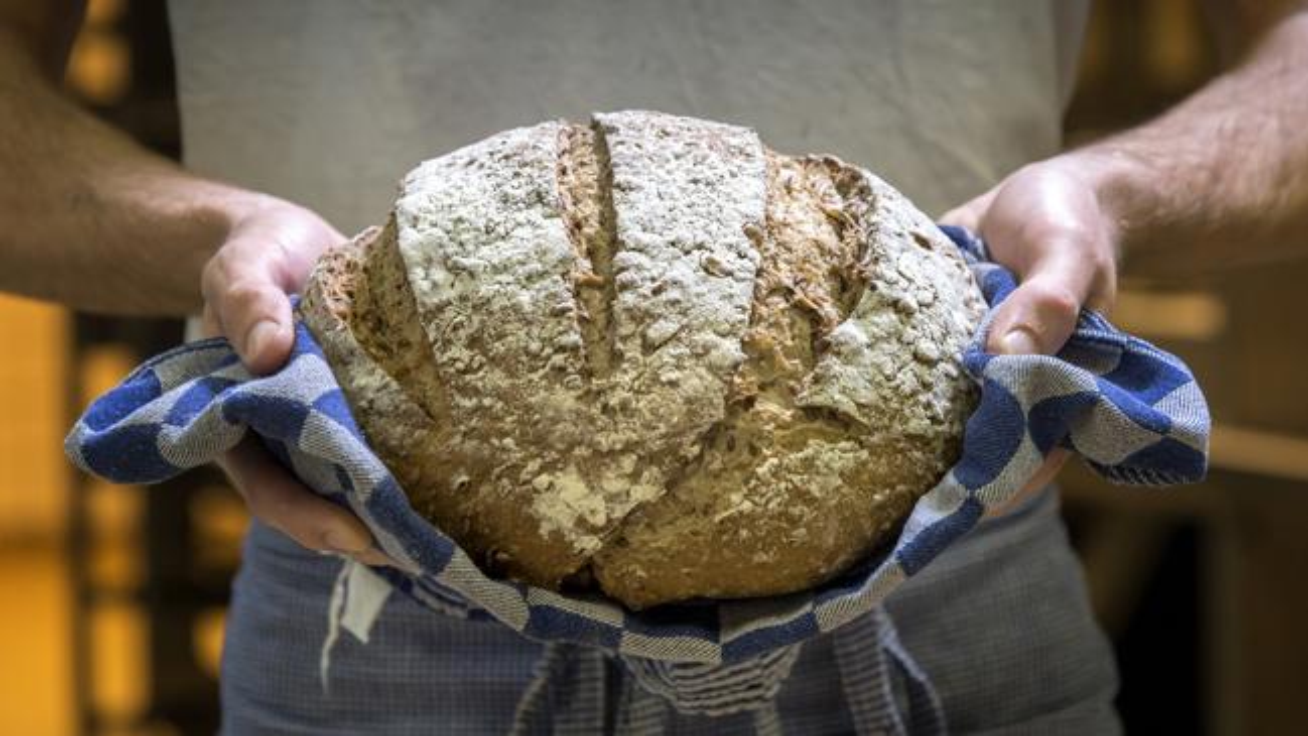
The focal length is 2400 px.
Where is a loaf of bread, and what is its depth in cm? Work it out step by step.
Pixel: (654, 353)
Opposite edges: (303, 311), (974, 396)
Size in pixels = sqrt((974 - 303)^2 + (396 - 311)^2) = 676 px
Real size ≈ 28.0 cm
Distance = focal length * real size / size in pixels = 2400 * 28.0 / 676 = 99.4 cm
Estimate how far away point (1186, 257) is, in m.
1.235
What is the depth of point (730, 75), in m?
1.253
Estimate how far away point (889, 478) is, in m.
0.990
